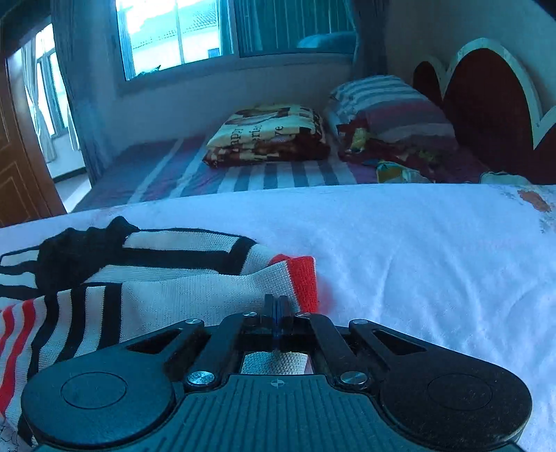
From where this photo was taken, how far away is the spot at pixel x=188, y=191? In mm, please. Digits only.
910

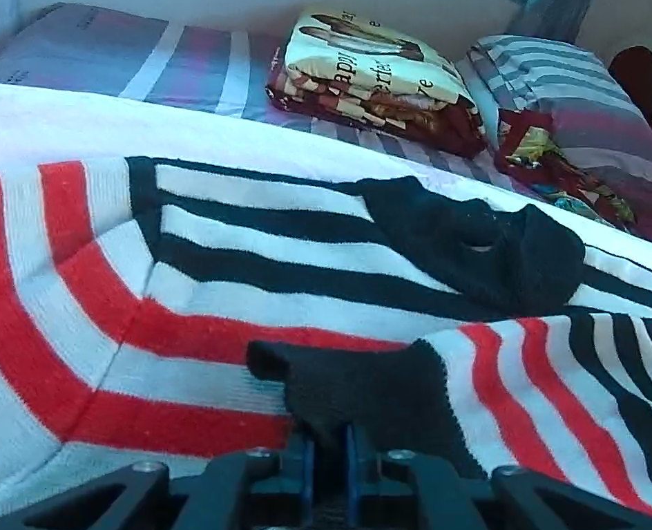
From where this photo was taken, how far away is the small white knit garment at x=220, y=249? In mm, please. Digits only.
204

